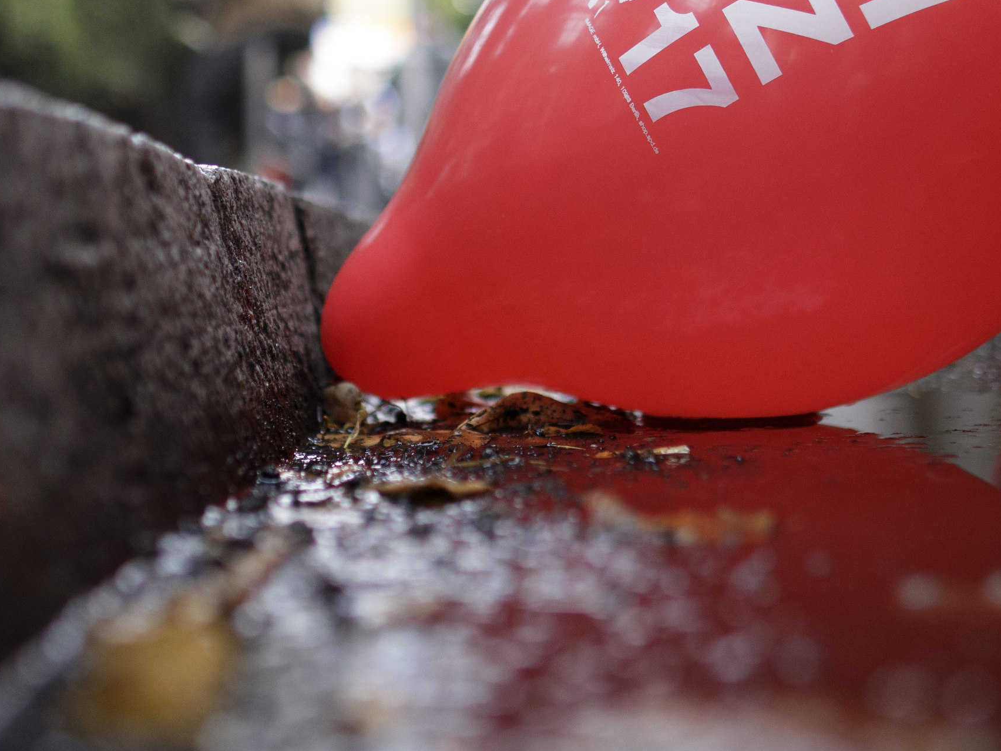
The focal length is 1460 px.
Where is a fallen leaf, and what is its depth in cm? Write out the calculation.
Location: (170, 654)
Opposite edges: (88, 732), (289, 537)
Size in pixels = sqrt((289 - 88)**2 + (732 - 537)**2) = 280 px
Actual size ~ 6.2 cm
Depth = focal length * actual size / size in pixels = 1460 * 6.2 / 280 = 32.3 cm
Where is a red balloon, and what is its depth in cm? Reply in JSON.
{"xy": [766, 121], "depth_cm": 46.2}
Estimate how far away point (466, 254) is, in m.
0.493
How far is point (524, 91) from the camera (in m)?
0.485
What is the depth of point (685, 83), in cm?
46.3
